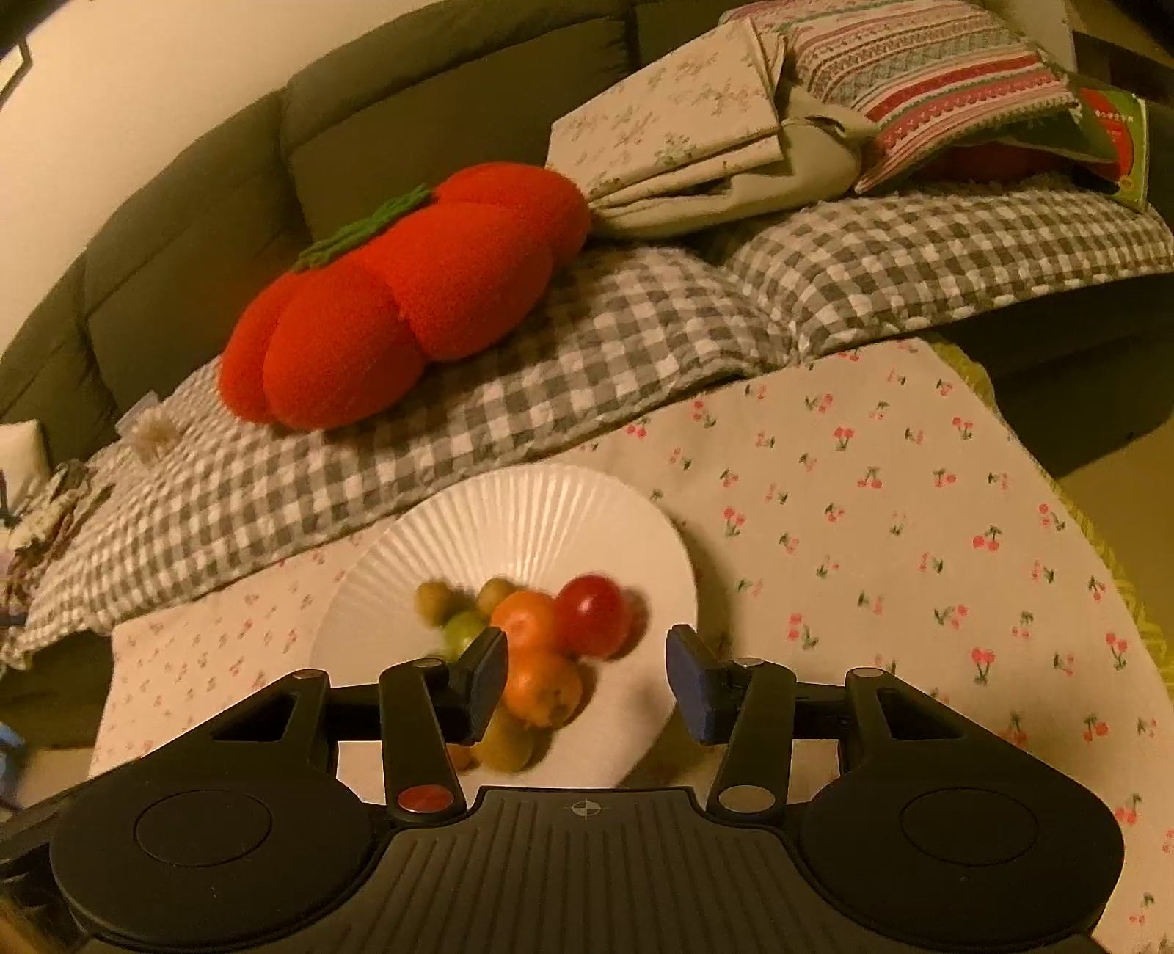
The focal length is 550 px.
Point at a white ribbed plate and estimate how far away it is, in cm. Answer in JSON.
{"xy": [536, 525], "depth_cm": 30.5}
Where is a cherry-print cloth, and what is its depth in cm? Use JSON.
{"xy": [853, 508], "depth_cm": 27.0}
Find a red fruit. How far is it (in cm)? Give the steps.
Position in the image: (593, 614)
Opposite edges: (592, 574), (592, 655)
Apparent size = 655 - 574 = 81 px
True size ≈ 3.6 cm
Distance = focal length × true size / apparent size = 550 × 3.6 / 81 = 24.4 cm
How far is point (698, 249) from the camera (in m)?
0.518
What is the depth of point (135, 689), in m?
0.367
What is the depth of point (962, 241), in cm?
33.7
